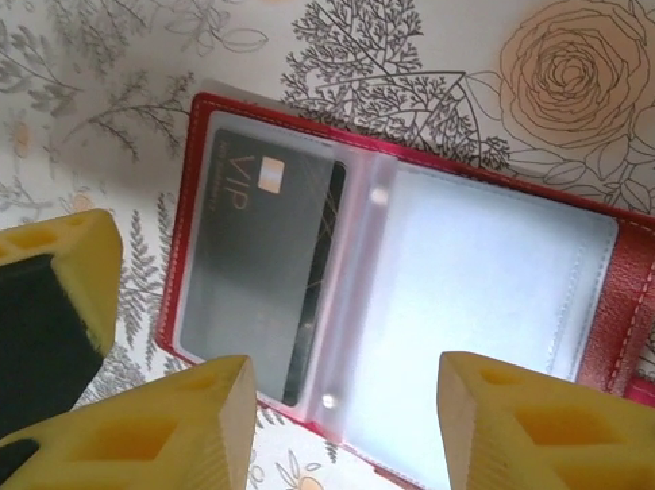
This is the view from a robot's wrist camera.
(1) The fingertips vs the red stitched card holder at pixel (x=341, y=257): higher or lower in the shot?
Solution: lower
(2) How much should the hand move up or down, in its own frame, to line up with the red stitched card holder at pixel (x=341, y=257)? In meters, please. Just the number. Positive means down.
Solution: 0.026
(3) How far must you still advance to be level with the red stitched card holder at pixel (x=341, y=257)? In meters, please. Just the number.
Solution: 0.077
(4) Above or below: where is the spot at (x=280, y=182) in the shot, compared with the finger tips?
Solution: above
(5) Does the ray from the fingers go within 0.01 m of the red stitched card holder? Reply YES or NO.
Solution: NO
